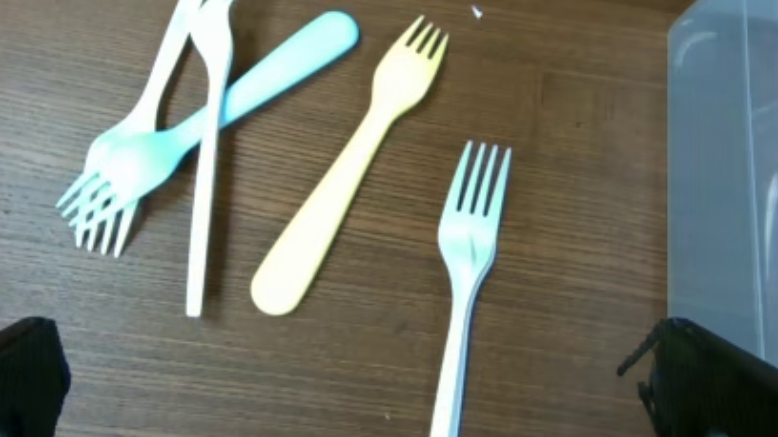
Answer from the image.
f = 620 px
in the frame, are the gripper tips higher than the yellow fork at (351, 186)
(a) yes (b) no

b

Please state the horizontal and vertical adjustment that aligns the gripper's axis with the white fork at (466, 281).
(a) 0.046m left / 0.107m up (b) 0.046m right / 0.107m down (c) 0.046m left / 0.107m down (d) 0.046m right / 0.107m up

b

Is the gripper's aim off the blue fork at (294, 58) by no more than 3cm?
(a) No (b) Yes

a

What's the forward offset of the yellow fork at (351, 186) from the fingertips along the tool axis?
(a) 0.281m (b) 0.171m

b

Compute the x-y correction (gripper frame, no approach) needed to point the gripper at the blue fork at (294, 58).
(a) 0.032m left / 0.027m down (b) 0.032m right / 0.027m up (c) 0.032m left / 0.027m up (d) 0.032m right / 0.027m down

a

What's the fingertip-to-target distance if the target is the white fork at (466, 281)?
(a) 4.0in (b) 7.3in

b

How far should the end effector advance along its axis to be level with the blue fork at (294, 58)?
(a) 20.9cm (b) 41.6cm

a

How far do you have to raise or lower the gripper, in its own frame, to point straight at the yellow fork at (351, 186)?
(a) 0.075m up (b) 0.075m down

b

